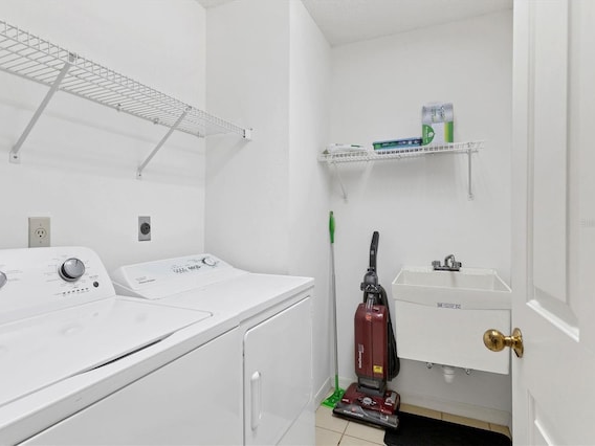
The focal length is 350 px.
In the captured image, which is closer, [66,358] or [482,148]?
[66,358]

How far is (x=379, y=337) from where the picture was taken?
2.31 m

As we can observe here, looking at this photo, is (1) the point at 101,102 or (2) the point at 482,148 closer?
(1) the point at 101,102

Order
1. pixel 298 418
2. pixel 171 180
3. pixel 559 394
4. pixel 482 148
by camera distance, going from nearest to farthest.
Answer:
pixel 559 394 → pixel 298 418 → pixel 171 180 → pixel 482 148

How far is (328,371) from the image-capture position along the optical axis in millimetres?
2651

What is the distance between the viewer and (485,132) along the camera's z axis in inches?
94.5

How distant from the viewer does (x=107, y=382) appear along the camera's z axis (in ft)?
2.26

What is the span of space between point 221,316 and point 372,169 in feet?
6.22

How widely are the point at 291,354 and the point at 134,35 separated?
1.70 metres

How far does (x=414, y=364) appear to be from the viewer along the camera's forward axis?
2.54 m

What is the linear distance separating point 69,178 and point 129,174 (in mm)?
305

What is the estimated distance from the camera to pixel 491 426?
2.29 metres

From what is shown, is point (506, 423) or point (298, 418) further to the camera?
point (506, 423)

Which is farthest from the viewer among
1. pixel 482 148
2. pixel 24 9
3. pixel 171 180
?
pixel 482 148

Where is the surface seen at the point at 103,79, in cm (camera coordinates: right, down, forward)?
(-73, -54, 128)

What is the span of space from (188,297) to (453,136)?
2.02m

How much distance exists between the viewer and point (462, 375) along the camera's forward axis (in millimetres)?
2429

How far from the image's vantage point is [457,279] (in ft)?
7.68

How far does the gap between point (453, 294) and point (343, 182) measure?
116cm

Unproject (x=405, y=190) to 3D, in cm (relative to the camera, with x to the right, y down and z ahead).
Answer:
(79, -24, 259)

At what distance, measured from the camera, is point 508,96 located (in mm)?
2360

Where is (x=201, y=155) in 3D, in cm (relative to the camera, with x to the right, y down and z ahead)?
(-61, -43, 221)

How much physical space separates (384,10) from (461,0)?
1.51 ft
